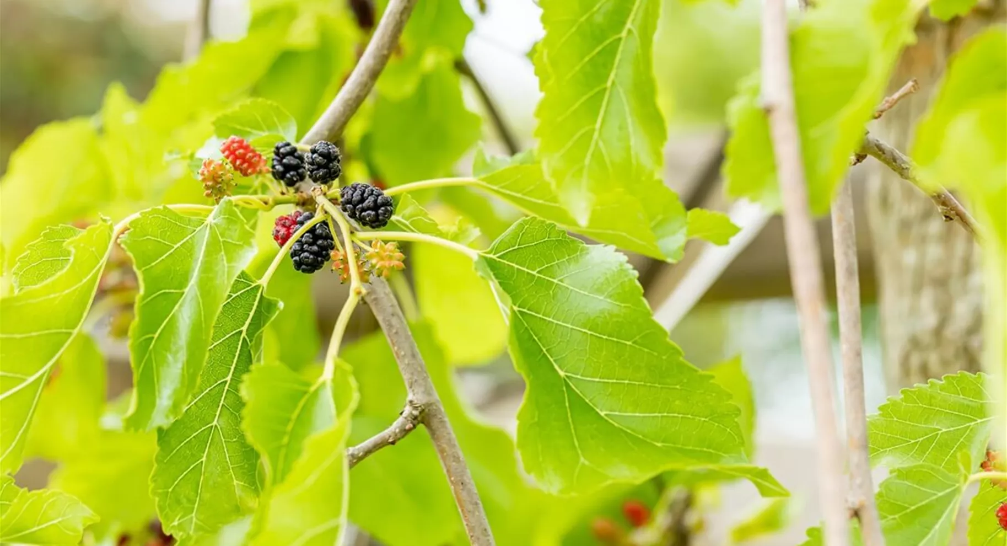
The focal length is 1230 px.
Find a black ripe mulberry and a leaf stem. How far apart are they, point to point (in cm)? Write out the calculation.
Black ripe mulberry: at (311, 246), depth ≈ 41.3 cm
Leaf stem: at (417, 240), depth ≈ 40.6 cm
Gap across the image ≈ 3.6 cm
Depth gap = 41.3 - 40.6 = 0.7 cm
Total distance = √(gap across the image² + depth gap²) = √(3.6² + 0.7²) = 3.7 cm
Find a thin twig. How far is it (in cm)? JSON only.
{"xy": [910, 176], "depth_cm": 38.2}
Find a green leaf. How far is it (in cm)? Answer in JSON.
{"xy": [599, 368], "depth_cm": 38.9}
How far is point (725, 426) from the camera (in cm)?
38.3
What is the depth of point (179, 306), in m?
0.374
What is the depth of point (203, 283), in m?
0.375
